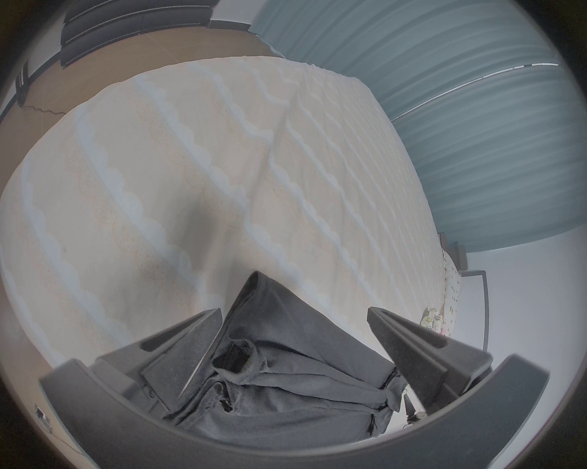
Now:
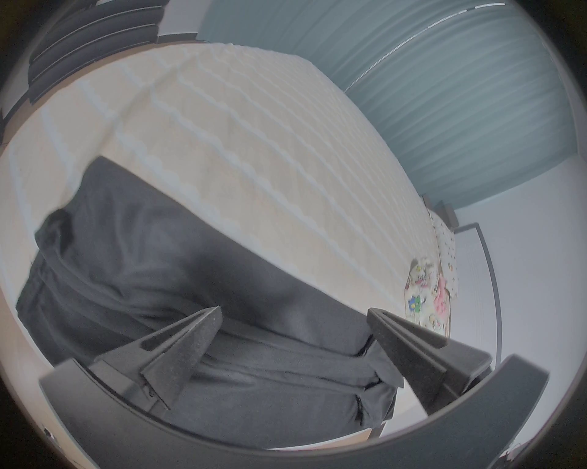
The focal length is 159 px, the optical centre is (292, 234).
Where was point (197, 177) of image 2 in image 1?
[327, 283]
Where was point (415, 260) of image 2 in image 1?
[426, 310]
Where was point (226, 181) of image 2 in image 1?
[342, 282]
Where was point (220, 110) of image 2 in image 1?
[333, 191]
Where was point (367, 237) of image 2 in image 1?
[403, 300]
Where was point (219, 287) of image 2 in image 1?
[335, 363]
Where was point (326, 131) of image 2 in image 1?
[391, 196]
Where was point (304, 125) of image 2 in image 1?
[380, 195]
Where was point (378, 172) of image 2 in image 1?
[416, 229]
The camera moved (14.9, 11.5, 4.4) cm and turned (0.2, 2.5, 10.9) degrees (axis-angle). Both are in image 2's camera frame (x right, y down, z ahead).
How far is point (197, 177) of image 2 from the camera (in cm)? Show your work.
In image 1: (327, 283)
Lens distortion: too large to triangulate
Depth by eye ≈ 15.1 cm
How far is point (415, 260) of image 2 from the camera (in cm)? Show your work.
In image 1: (426, 310)
Lens distortion: too large to triangulate
Depth by eye ≈ 50.9 cm
